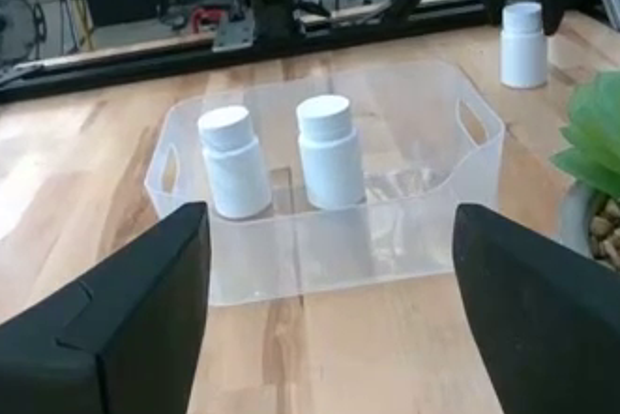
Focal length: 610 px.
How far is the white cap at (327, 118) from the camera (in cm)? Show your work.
Physical size ≈ 3.5 cm
Edges: (298, 118), (351, 118)
Size in the image = 351 - 298 = 53 px
Depth = focal length × physical size / size in the image = 610 × 3.5 / 53 = 40.3 cm
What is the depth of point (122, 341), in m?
0.063
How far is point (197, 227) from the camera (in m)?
0.094
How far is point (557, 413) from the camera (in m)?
0.074
